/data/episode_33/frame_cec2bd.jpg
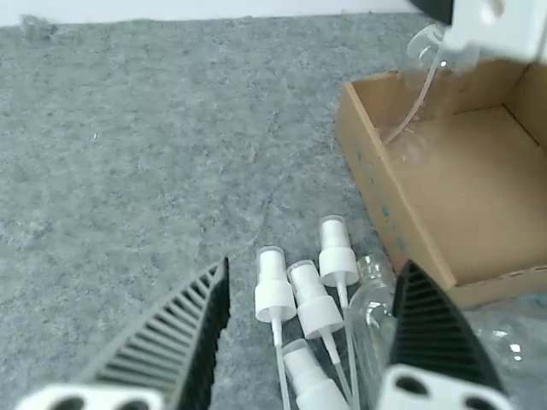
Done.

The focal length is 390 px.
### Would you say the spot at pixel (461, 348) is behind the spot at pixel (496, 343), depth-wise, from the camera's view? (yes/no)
No

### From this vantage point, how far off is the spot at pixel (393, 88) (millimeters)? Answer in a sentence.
That's 308 millimetres.

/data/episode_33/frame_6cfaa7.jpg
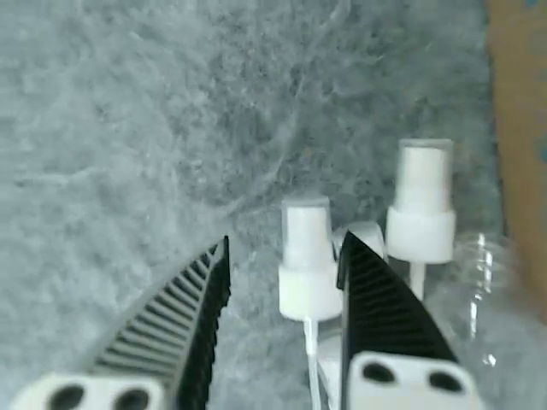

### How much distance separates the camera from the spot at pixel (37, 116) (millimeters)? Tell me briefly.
Roughly 145 millimetres from the viewpoint.

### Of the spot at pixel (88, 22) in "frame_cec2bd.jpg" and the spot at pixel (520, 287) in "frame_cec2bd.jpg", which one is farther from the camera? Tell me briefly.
The spot at pixel (88, 22) in "frame_cec2bd.jpg".

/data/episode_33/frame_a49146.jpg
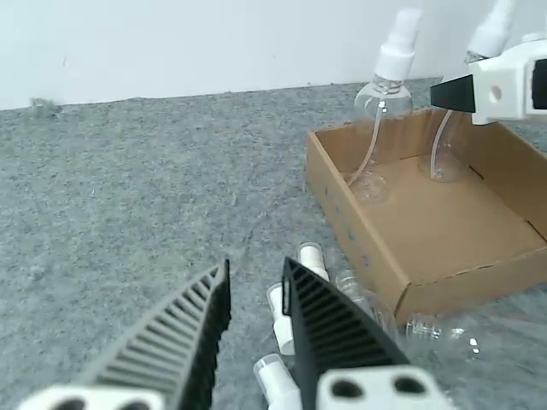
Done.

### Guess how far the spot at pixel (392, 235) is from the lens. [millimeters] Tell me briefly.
Estimated at 302 millimetres.

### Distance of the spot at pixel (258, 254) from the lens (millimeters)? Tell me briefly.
289 millimetres, roughly.

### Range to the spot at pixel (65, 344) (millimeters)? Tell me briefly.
Close to 242 millimetres.

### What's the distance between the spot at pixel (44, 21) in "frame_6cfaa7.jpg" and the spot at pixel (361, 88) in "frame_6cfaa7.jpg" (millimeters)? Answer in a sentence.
They're about 117 millimetres apart.

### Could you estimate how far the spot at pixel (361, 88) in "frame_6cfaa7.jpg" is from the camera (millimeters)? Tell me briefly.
143 millimetres or so.

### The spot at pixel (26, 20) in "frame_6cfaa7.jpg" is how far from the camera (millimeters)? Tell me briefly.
Maybe 138 millimetres.

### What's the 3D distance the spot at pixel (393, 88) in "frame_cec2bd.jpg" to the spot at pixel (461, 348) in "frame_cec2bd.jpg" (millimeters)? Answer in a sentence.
I'd say 258 millimetres.

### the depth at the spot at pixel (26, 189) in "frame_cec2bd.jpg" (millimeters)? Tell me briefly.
Maybe 332 millimetres.

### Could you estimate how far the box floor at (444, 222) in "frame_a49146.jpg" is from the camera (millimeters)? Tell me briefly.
Looks like 313 millimetres.

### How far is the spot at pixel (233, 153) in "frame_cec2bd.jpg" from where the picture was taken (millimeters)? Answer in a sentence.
It's roughly 350 millimetres from the lens.

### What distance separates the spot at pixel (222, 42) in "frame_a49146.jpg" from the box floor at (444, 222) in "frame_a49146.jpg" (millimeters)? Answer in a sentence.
It's about 304 millimetres.

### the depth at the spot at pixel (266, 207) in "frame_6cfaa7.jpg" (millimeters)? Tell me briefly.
Depth: 152 millimetres.

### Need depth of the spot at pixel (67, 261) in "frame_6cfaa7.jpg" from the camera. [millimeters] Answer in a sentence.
It's 158 millimetres away.

